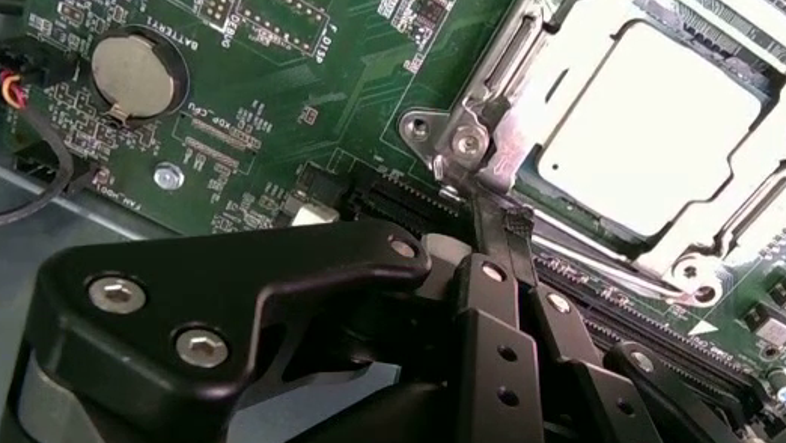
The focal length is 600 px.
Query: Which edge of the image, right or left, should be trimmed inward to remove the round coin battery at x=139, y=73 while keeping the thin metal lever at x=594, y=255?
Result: left
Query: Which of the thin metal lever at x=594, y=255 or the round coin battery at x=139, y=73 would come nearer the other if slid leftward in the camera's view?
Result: the thin metal lever
